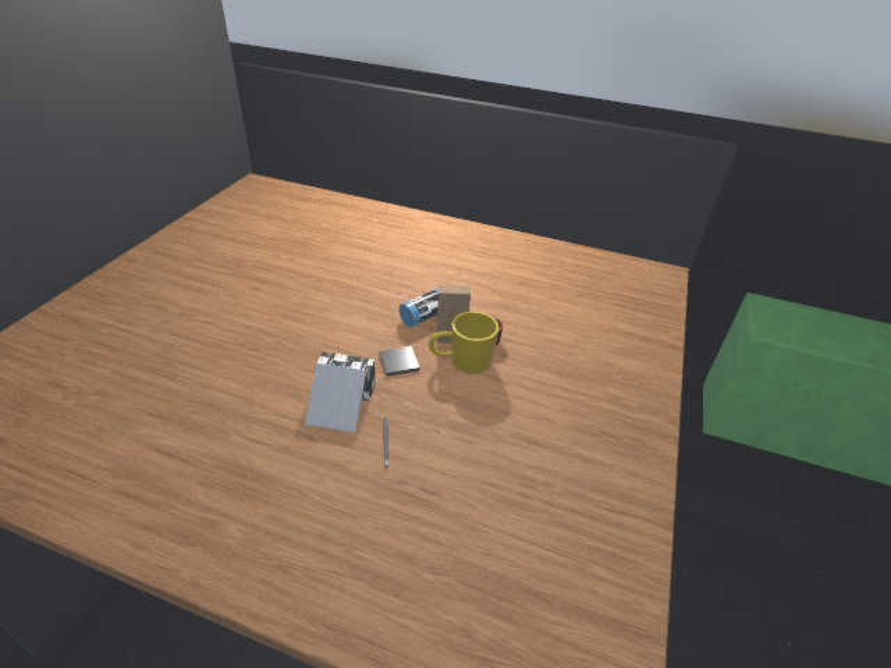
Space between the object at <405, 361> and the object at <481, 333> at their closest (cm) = 3.2 cm
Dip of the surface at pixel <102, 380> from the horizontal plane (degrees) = 0°
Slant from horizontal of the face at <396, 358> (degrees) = 0°
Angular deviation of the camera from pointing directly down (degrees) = 50°
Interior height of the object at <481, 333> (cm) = 7.7 cm
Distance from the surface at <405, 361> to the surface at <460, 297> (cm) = 15.2 cm
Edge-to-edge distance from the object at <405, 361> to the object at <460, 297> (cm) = 5.2 cm
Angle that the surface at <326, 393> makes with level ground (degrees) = 40°
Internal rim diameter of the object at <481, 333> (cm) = 7.3 cm
